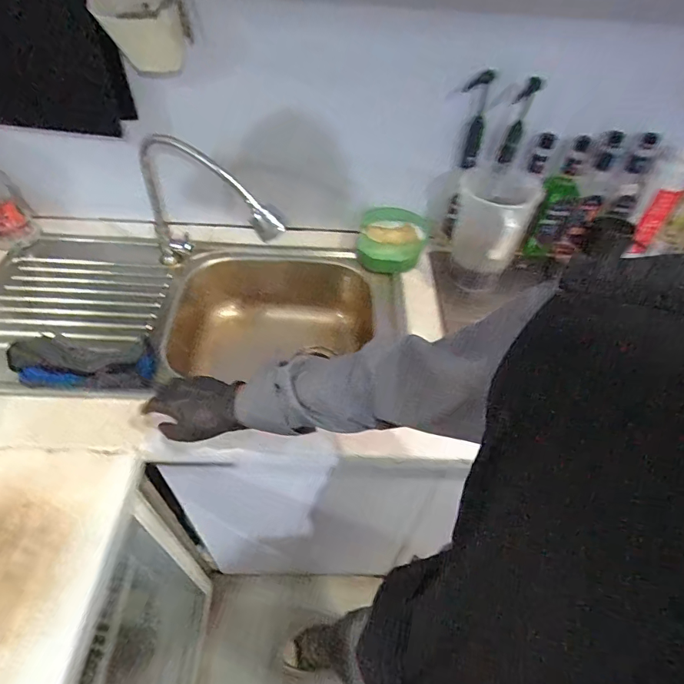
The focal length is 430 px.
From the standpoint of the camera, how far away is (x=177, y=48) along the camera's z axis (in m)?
0.722

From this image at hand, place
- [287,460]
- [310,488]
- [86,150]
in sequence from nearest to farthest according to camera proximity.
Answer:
1. [287,460]
2. [310,488]
3. [86,150]

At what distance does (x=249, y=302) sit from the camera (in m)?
1.038

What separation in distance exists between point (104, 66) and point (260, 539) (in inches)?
40.65

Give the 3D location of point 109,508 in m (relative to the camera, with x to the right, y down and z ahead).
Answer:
(-0.339, 0.242, 0.632)

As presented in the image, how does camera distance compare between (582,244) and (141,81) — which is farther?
(582,244)

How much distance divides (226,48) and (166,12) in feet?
0.676

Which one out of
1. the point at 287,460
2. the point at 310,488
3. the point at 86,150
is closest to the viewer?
the point at 287,460

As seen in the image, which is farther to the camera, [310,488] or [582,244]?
[582,244]

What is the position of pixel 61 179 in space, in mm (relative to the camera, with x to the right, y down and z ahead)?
(-619, -359, 958)

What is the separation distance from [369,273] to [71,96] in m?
0.661

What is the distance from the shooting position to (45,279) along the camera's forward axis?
90.8cm

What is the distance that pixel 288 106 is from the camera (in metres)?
0.951

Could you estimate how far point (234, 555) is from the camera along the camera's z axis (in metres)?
1.160

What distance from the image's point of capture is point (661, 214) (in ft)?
3.000

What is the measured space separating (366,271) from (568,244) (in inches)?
17.74

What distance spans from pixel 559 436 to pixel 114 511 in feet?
1.974

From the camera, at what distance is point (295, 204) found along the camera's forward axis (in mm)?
1110

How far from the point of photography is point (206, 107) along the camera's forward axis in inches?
36.71

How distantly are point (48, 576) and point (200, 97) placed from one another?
2.930ft

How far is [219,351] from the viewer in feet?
3.519

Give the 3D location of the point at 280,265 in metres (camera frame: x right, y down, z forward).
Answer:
(-0.139, -0.174, 0.985)

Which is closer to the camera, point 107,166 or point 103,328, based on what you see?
point 103,328
